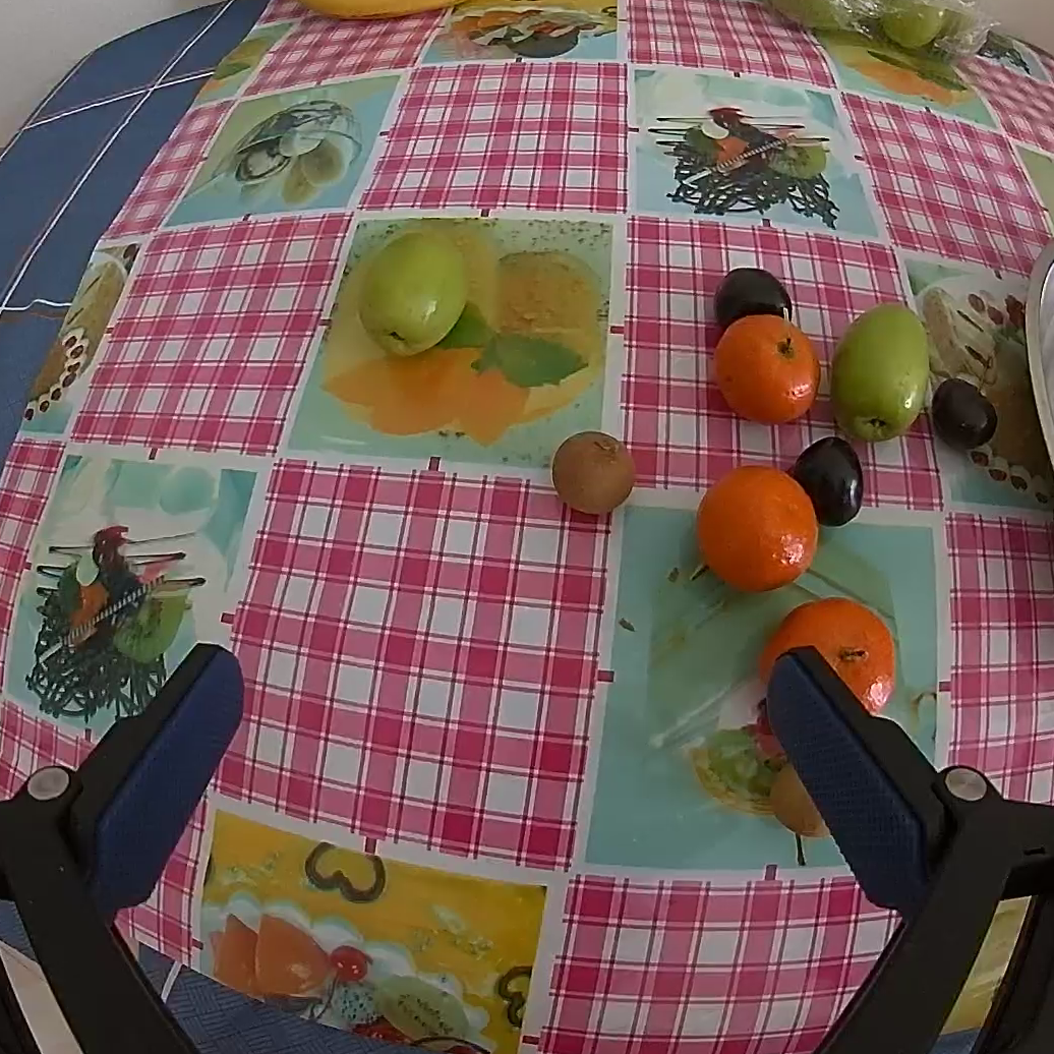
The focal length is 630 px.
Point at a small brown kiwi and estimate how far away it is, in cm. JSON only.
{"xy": [591, 468], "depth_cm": 18.1}
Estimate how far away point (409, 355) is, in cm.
23.0
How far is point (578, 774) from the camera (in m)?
0.166
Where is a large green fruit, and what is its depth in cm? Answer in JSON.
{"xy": [879, 367], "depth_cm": 17.1}
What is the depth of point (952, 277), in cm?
21.5
